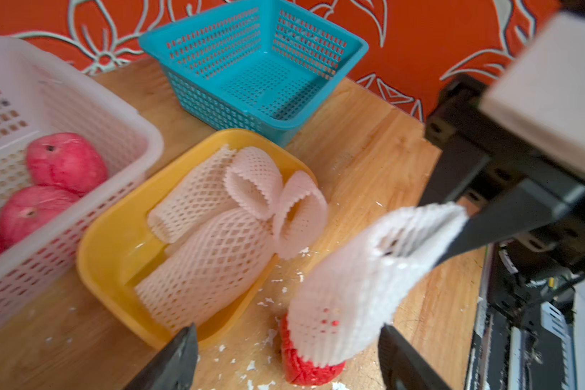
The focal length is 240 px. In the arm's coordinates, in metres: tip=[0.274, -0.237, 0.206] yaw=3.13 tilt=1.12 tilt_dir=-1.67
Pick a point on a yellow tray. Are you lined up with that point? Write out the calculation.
Yellow tray: pixel (108, 262)
Spot straight below the gripper: (253, 371)
Gap right in the picture: about -0.157 m
Gap up in the picture: about 0.083 m
Picture right, in the arm's axes = (cos(yaw), sin(yaw)) = (cos(3.13), sin(3.13)) = (-1.000, 0.012)
Picture up, in the arm's axes = (-sin(yaw), cos(yaw)) = (-0.012, -1.000)
Move = gap right * picture right + gap up * picture up = -0.157 * (-1.000, 0.012) + 0.083 * (-0.012, -1.000) = (0.156, -0.085) m
New position = tip + move = (0.274, -0.237) + (0.156, -0.085) = (0.430, -0.322) m
Length of the move = sqrt(0.156^2 + (-0.085)^2) = 0.178 m
Lined up (within 0.02 m)? 0.178 >= 0.02, so no
